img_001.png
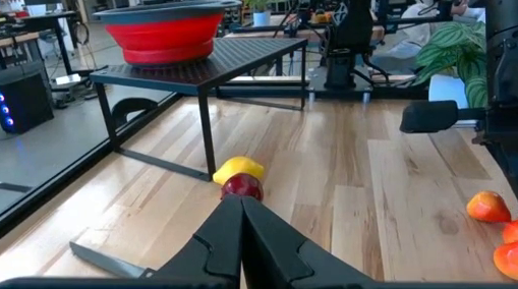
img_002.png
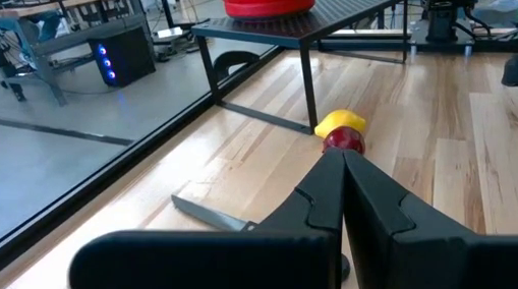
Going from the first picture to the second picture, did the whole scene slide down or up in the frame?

up

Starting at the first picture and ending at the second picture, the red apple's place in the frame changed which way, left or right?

right

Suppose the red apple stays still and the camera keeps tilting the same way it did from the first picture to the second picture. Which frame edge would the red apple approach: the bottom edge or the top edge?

the top edge

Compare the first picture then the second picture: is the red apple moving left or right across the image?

right

